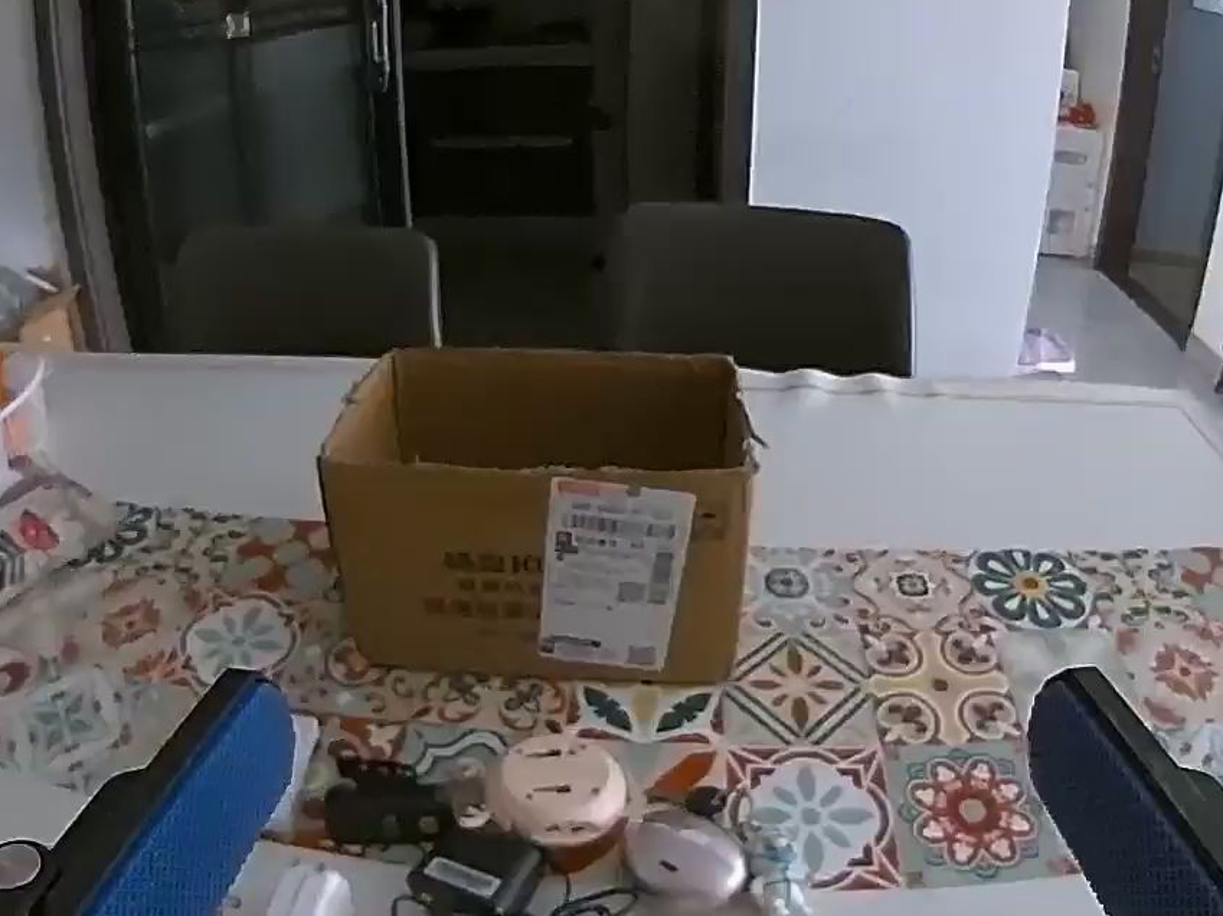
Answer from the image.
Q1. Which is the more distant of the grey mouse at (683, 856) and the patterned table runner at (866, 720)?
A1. patterned table runner

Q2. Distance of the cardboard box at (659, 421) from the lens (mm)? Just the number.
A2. 593

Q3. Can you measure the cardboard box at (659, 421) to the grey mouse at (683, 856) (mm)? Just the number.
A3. 292

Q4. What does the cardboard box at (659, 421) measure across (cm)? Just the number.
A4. 23

